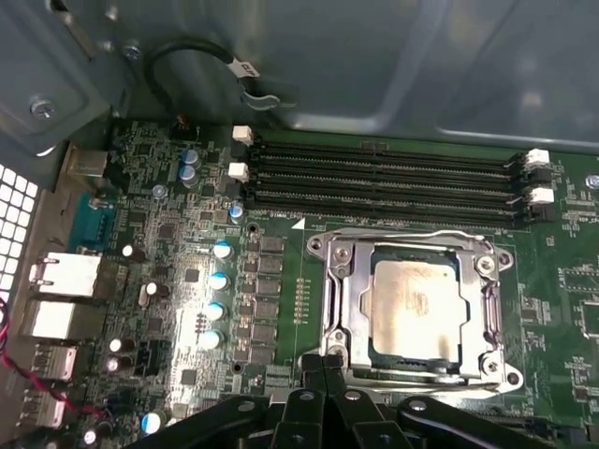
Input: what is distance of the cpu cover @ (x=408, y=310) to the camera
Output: It's roughly 16.9 centimeters from the lens.
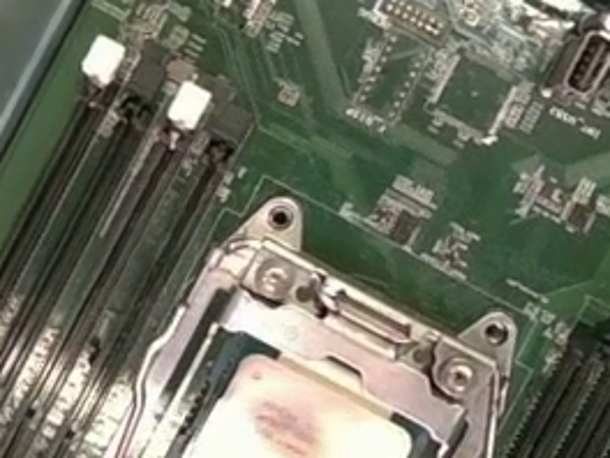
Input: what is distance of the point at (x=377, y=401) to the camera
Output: It's roughly 20.7 centimeters from the lens.
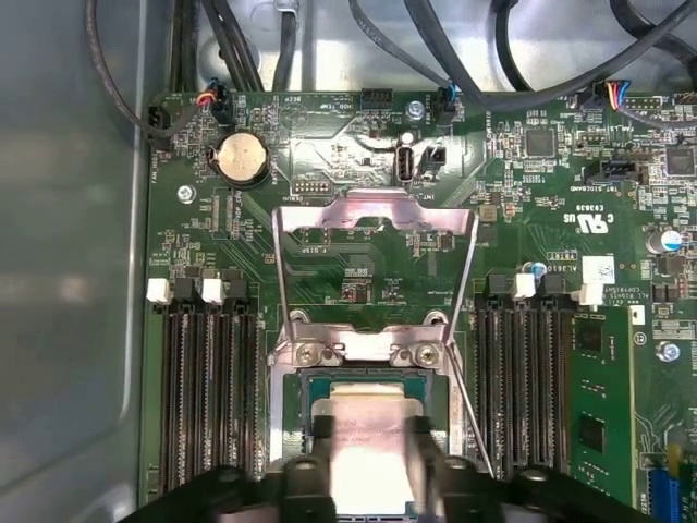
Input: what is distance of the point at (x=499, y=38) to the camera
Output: It's roughly 18.8 centimeters from the lens.
